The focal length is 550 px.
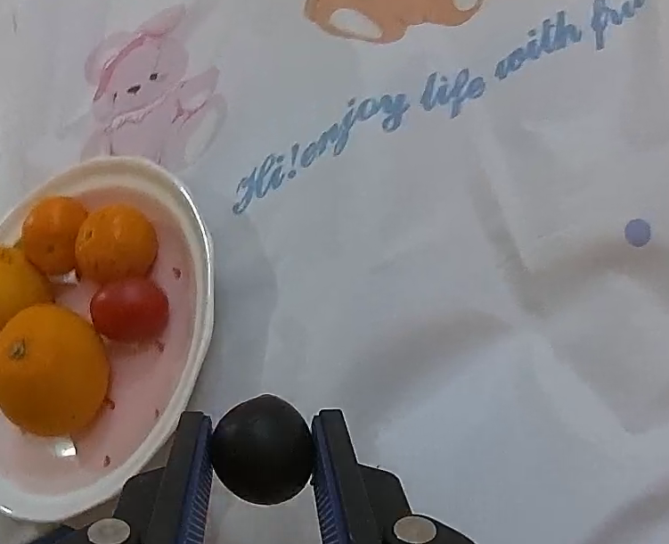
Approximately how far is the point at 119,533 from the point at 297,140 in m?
0.207

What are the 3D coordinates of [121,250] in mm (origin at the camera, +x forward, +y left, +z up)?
(253, 103, 11)

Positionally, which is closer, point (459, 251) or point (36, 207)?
point (459, 251)

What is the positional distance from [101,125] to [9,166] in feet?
0.280

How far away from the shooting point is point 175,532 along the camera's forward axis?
74 millimetres

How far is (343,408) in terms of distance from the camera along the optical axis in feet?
0.658

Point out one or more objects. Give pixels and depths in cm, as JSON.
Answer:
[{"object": "dark round fruit", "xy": [262, 450], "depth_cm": 10.7}]

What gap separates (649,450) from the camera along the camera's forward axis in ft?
0.526

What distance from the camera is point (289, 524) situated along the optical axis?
19.2 cm

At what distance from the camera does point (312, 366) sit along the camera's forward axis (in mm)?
210

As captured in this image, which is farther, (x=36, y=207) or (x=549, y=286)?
(x=36, y=207)

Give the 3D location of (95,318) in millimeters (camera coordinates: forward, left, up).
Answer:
(244, 113, -22)

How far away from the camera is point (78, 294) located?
11.05 inches

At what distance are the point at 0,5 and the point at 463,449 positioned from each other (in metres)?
0.561

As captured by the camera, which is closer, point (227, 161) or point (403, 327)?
point (403, 327)

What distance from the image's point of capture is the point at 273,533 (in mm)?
193

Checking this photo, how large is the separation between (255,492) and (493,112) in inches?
7.35

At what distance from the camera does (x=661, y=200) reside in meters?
0.183
